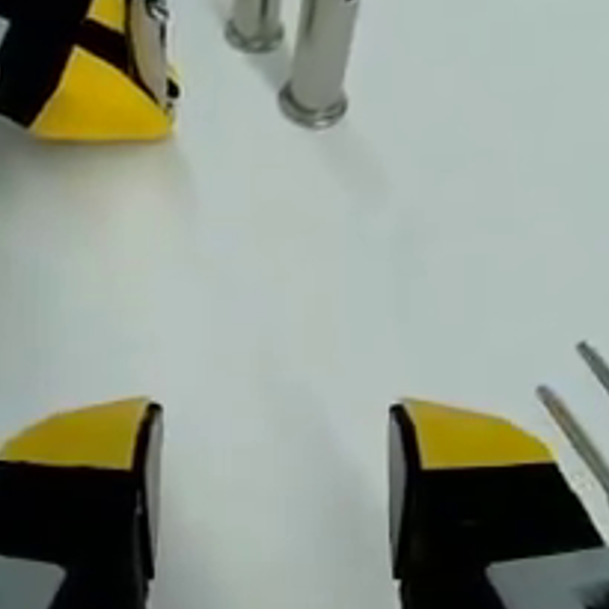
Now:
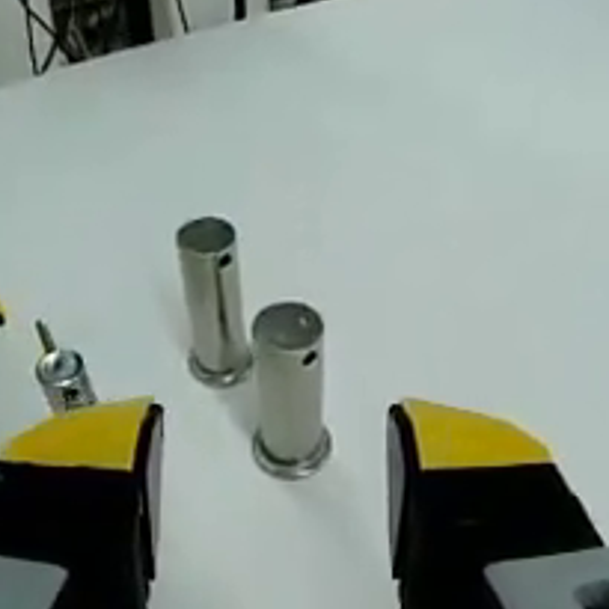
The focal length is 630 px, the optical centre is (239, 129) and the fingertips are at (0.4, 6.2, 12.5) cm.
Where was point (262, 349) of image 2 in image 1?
out of view
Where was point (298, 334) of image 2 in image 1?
out of view
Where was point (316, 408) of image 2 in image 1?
[342, 61]
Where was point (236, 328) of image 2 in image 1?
[275, 0]
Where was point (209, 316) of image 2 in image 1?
out of view
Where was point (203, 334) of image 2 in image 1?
[245, 3]
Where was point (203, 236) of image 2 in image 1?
out of view
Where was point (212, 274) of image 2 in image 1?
out of view
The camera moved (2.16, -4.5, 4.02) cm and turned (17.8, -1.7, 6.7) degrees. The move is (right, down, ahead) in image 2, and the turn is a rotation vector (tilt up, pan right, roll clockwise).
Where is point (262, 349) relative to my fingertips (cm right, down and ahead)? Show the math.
In image 1: out of view, so can't triangulate
Estimated depth: about 15.8 cm
Right of the camera: about 0.6 cm
Down from the camera: about 5.8 cm
From the fingertips = (right, down, depth) - fingertips = (0.6, 5.8, 15.8) - (0.4, 6.2, 12.5) = (0.2, -0.4, 3.3) cm
Between the fingers? no
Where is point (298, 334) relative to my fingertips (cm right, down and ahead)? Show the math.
In image 1: out of view, so can't triangulate
Estimated depth: about 15.8 cm
Right of the camera: about 1.5 cm
Down from the camera: about 5.3 cm
From the fingertips = (right, down, depth) - fingertips = (1.5, 5.3, 15.8) - (0.4, 6.2, 12.5) = (1.1, -0.9, 3.3) cm
Between the fingers? no
